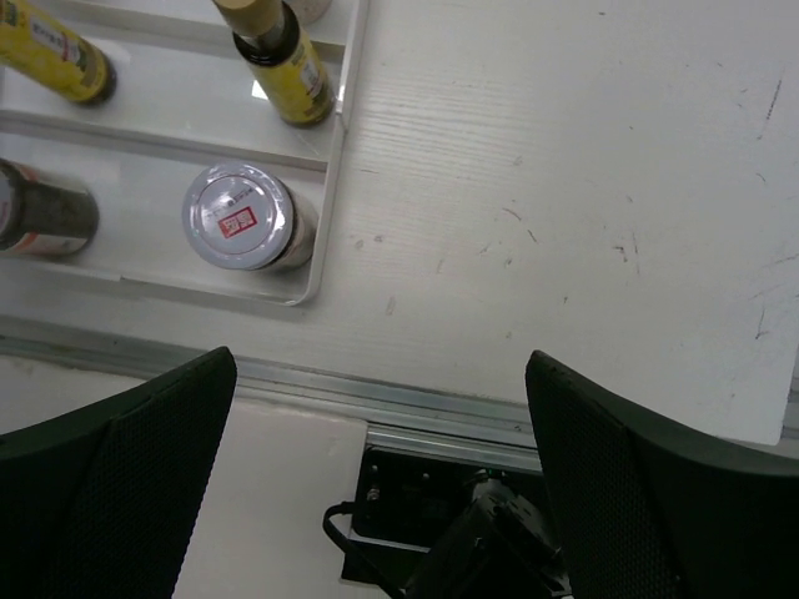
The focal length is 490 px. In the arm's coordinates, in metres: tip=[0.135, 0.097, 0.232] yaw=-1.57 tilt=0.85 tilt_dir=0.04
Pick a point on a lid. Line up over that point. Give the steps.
Lid: at (237, 206)
Spot straight below the gripper: (405, 318)
Gap right in the picture ≈ -0.090 m
Gap up in the picture ≈ 0.068 m
Picture right, in the arm's axes = (cos(yaw), sin(yaw)) = (cos(-1.57), sin(-1.57)) = (0.001, -1.000)
Picture up, in the arm's axes = (-sin(yaw), cos(yaw)) = (1.000, 0.001)
Move = gap right × picture right + gap up × picture up = -0.090 × (0.001, -1.000) + 0.068 × (1.000, 0.001) = (0.068, 0.090) m
Target = tip + move = (0.135, 0.097) + (0.068, 0.090) = (0.203, 0.187) m
Distance to move = √(0.068² + 0.090²) = 0.113 m
Lined up already (within 0.02 m)? 0.113 ≥ 0.02, so no
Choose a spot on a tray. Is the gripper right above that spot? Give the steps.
Tray: at (190, 109)
Spot straight below the gripper: (405, 318)
Gap right in the picture ≈ -0.161 m
Gap up in the picture ≈ 0.156 m
Picture right, in the arm's axes = (cos(yaw), sin(yaw)) = (cos(-1.57), sin(-1.57)) = (0.001, -1.000)
Picture up, in the arm's axes = (-sin(yaw), cos(yaw)) = (1.000, 0.001)
Move = gap right × picture right + gap up × picture up = -0.161 × (0.001, -1.000) + 0.156 × (1.000, 0.001) = (0.156, 0.161) m
Target = tip + move = (0.135, 0.097) + (0.156, 0.161) = (0.291, 0.258) m
Distance to move = √(0.156² + 0.161²) = 0.224 m
Lined up (within 0.02 m)? 0.224 ≥ 0.02, so no
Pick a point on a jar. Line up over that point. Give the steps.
Jar: at (48, 211)
Spot straight below the gripper: (405, 318)
Gap right in the picture ≈ -0.233 m
Gap up in the picture ≈ 0.072 m
Picture right, in the arm's axes = (cos(yaw), sin(yaw)) = (cos(-1.57), sin(-1.57)) = (0.001, -1.000)
Picture up, in the arm's axes = (-sin(yaw), cos(yaw)) = (1.000, 0.001)
Move = gap right × picture right + gap up × picture up = -0.233 × (0.001, -1.000) + 0.072 × (1.000, 0.001) = (0.072, 0.233) m
Target = tip + move = (0.135, 0.097) + (0.072, 0.233) = (0.207, 0.330) m
Distance to move = √(0.072² + 0.233²) = 0.244 m
Lined up already (within 0.02 m)? 0.244 ≥ 0.02, so no
